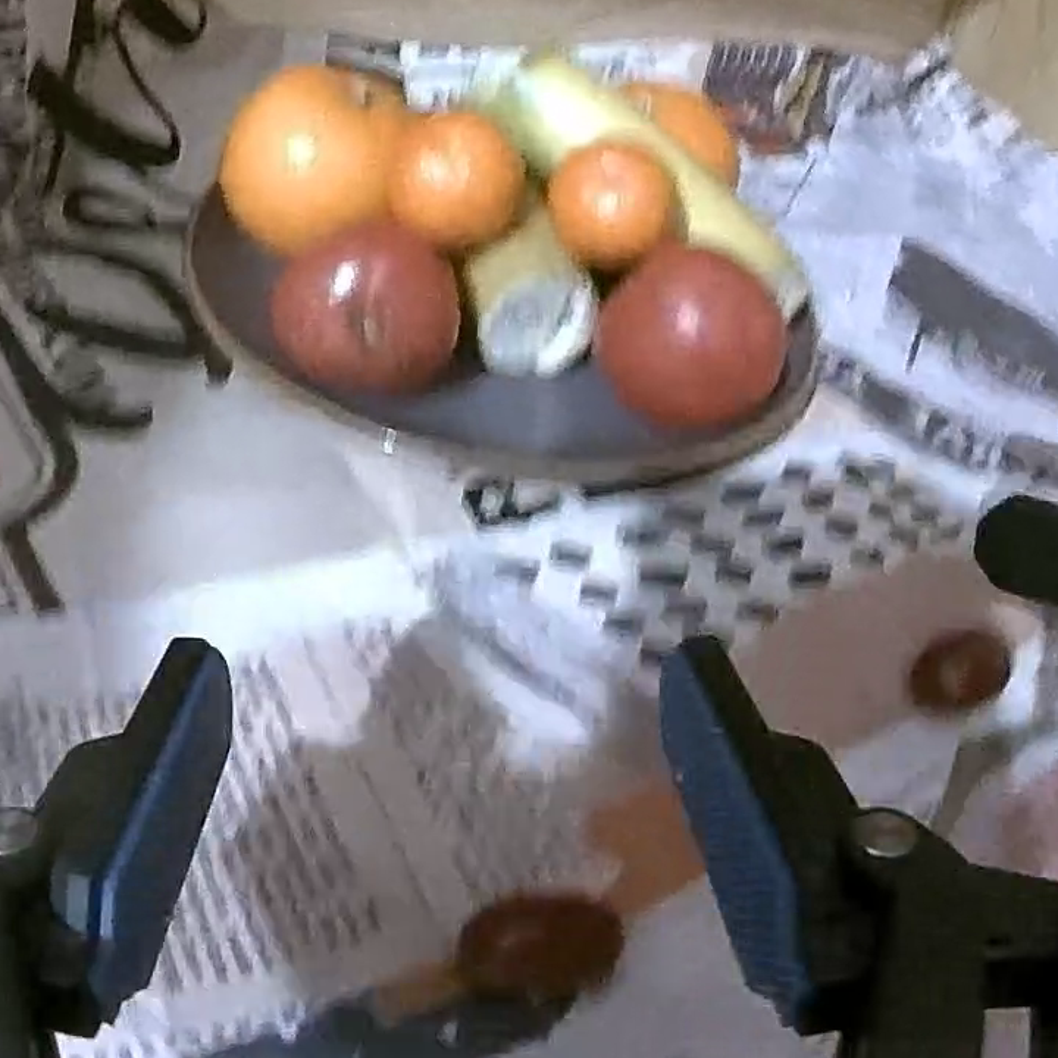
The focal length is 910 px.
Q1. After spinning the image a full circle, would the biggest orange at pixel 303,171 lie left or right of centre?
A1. left

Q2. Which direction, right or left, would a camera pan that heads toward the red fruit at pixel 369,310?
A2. left

